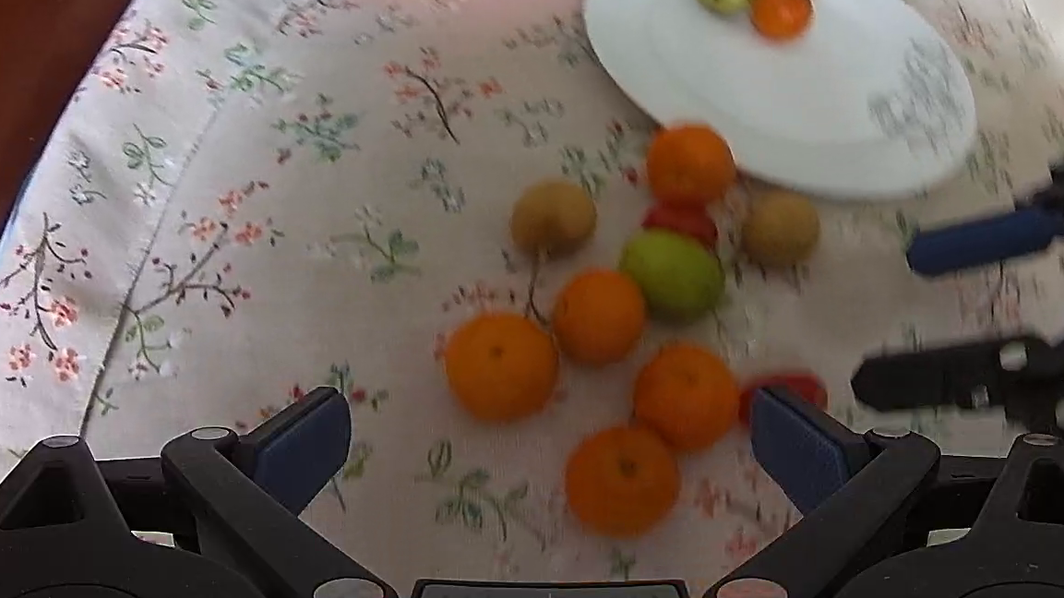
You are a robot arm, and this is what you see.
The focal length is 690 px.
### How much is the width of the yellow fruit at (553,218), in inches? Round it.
1in or so.

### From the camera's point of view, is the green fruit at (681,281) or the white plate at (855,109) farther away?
My answer is the white plate.

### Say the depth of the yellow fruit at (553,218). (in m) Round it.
Around 0.23m.

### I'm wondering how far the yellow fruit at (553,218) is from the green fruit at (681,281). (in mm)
Best guess: 48mm.

